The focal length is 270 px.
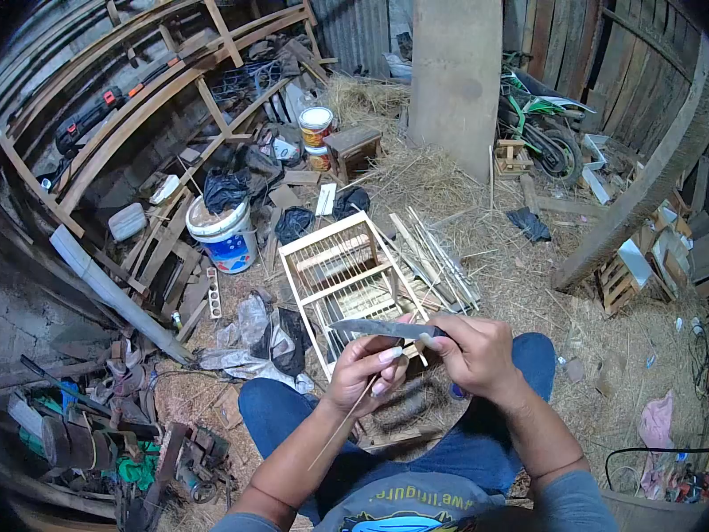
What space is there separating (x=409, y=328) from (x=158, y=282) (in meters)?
1.513

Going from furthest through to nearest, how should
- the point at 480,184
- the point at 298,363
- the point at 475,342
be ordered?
the point at 480,184
the point at 298,363
the point at 475,342

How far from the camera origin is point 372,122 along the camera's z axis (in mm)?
1657

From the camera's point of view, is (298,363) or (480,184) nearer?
(298,363)

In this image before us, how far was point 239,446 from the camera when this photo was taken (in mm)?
828

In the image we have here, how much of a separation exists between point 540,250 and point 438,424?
0.910 meters

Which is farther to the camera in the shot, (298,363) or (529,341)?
(298,363)

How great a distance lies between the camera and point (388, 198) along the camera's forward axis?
1385 millimetres

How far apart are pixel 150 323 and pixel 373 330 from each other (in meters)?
1.042

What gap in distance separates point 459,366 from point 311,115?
148.2 cm

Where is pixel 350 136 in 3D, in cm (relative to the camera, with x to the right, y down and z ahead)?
(-2.5, -67.0, 130.9)

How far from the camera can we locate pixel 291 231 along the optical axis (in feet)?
4.323

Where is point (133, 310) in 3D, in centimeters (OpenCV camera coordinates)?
(-91.0, 17.5, 84.0)

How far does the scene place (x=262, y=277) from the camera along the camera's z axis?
50.77 inches

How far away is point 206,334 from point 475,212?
144.0 cm

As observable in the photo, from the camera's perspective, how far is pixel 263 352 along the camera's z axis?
3.289 ft

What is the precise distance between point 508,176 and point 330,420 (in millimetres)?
1591

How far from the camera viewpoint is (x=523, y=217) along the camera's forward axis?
1199mm

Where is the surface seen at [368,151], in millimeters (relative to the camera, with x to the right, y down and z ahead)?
(78, -660, 1479)

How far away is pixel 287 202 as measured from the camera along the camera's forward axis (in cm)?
144.0

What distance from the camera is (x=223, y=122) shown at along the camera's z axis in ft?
3.823

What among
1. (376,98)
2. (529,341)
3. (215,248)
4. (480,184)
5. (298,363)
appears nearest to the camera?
(529,341)
